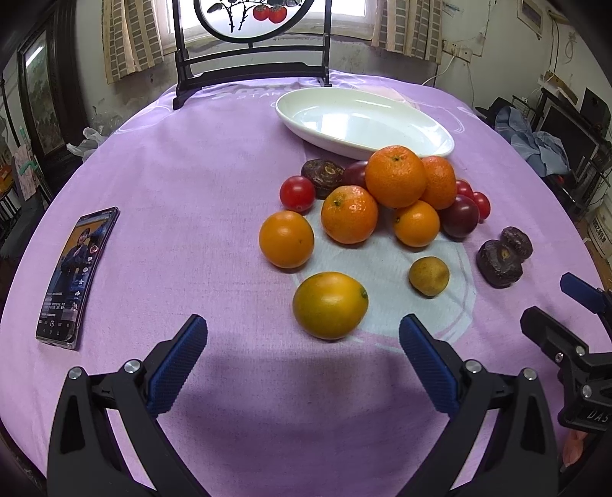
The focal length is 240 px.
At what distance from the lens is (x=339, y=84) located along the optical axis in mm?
465

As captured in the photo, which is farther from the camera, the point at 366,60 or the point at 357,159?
the point at 366,60

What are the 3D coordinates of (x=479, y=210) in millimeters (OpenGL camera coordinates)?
(182, 42, -188)

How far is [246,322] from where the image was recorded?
0.457 feet

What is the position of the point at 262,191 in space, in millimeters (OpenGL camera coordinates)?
(-37, 56, -213)

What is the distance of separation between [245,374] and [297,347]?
0.035 meters

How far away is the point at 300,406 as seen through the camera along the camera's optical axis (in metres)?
0.110

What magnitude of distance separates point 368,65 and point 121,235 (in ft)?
3.985

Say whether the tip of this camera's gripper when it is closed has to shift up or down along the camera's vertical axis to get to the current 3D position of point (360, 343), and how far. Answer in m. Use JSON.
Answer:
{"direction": "down", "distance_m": 0.021}

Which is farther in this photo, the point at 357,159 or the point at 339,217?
the point at 357,159

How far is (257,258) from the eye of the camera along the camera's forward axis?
16.8 centimetres

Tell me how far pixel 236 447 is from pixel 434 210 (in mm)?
207

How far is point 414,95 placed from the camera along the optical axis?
43.4cm

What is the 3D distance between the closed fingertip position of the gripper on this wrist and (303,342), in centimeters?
1.9

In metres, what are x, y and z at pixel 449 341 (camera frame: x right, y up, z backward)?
(0.100, -0.061, -0.129)

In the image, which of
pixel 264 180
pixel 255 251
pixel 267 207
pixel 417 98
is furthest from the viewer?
pixel 417 98

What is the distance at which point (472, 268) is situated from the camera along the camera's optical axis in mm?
164

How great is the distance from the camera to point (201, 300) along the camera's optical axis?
0.482 feet

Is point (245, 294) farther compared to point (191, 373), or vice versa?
point (245, 294)

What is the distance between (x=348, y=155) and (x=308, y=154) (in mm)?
48

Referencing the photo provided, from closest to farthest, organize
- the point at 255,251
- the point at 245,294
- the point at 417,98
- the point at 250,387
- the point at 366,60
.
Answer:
the point at 250,387 < the point at 245,294 < the point at 255,251 < the point at 417,98 < the point at 366,60

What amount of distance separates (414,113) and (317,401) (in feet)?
1.393

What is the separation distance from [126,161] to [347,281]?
0.348m

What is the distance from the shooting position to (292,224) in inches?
5.71

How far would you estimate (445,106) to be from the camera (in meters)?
0.417

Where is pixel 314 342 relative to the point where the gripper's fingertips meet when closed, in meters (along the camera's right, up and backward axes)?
(0.008, -0.019, -0.002)

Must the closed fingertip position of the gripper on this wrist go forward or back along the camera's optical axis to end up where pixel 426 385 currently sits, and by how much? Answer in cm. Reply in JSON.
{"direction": "back", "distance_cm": 5.6}
